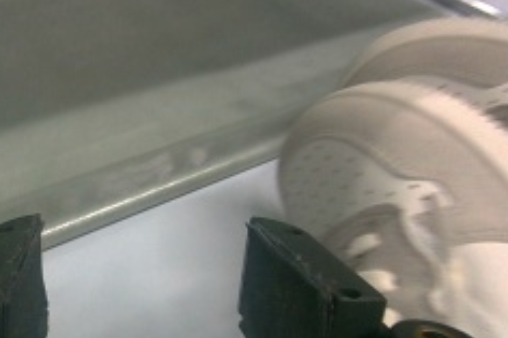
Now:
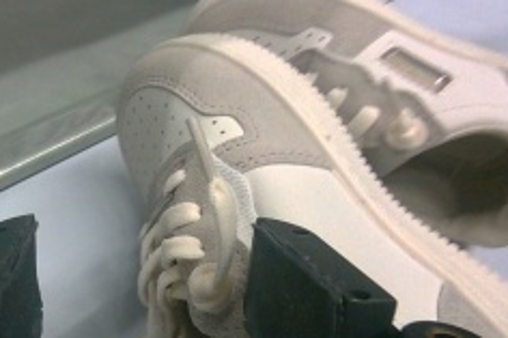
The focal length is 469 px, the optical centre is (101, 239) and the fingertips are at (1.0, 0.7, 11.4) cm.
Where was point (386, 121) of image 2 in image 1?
out of view
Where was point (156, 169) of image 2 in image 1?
[331, 223]
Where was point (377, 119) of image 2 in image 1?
out of view
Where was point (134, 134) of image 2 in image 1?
[303, 182]
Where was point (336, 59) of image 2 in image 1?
out of view
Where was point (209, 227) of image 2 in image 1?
[411, 301]
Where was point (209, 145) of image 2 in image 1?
[408, 212]
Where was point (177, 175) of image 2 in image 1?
[367, 239]
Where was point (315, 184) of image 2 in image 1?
out of view
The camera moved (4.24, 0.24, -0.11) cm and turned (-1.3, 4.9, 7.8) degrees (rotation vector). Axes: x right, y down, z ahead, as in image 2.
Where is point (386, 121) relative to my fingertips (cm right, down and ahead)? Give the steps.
Match in image 1: out of view, so can't triangulate
Depth by eye ≈ 16.8 cm
Right of the camera = (x - centre x) × depth / focal length = (386 - 101) × 16.8 / 469 = 10.2 cm
Down from the camera = (y - centre y) × depth / focal length = (121 - 239) × 16.8 / 469 = -4.2 cm
From the fingertips = (right, down, depth) - fingertips = (10.2, -4.2, 16.8) - (1.0, 0.7, 11.4) = (9.2, -4.9, 5.4) cm
Is that point where the fingertips would close? no
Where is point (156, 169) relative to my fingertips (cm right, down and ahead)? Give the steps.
Match in image 1: (331, 223)
Lens distortion: small
Corrected for the turn = (331, 223) rotated by (1.3, -4.9, -7.8) degrees = (279, 186)
Shift in x = 279 - 156 = 123 px
Pixels from centre = 279 - 101 = 178 px
Depth = (focal length × move right - pixels from centre × move ahead) / shift = (469 × 4.24 - 178 × (-0.11)) / 123 = (1988.56 - (-19.58)) / 123 = 2008.14 / 123 = 16.3 cm
Right of the camera = (x - centre x) × depth / focal length = (156 - 101) × 16.3 / 469 = 1.9 cm
Down from the camera = (y - centre y) × depth / focal length = (169 - 239) × 16.3 / 469 = -2.4 cm
From the fingertips = (right, down, depth) - fingertips = (1.9, -2.4, 16.3) - (1.0, 0.7, 11.4) = (0.9, -3.1, 4.9) cm
Is that point where the fingertips would close? no
